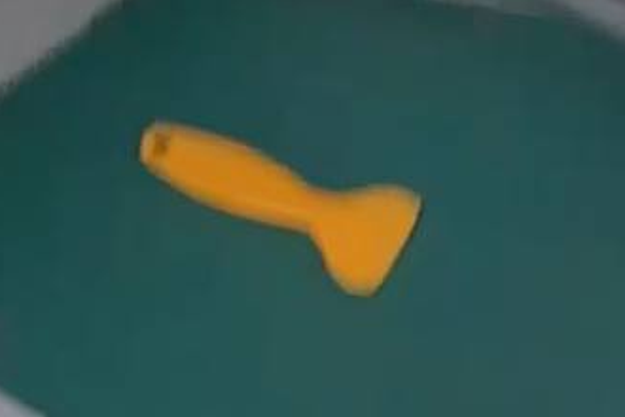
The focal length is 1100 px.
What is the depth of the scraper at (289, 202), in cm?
48.9
